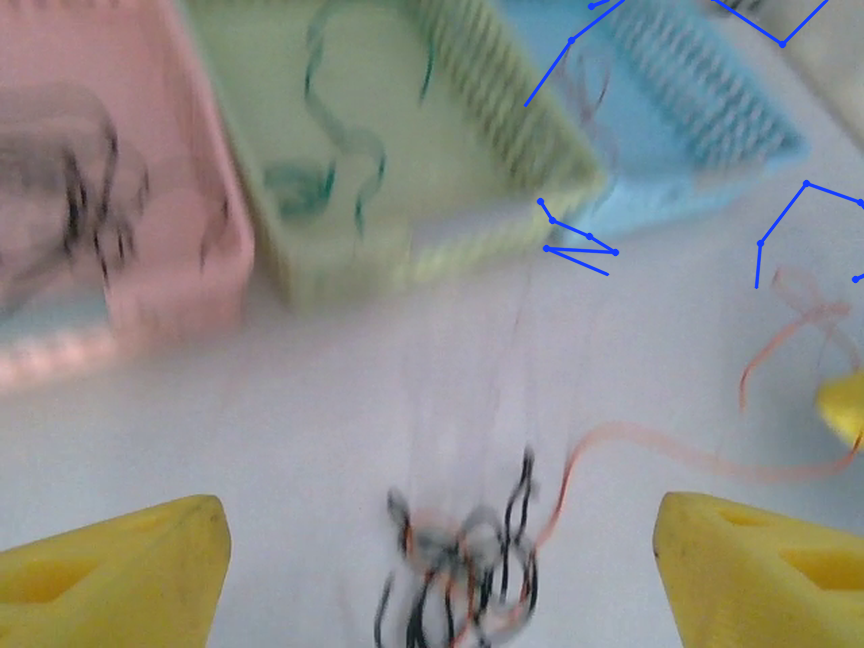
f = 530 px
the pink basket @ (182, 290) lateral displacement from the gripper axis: Left by 11 cm.
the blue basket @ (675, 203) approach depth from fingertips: 33 cm.
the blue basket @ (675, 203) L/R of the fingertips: Right.
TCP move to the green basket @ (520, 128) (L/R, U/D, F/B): Right by 6 cm, then up by 3 cm, then forward by 34 cm.
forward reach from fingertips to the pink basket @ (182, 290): 15 cm.
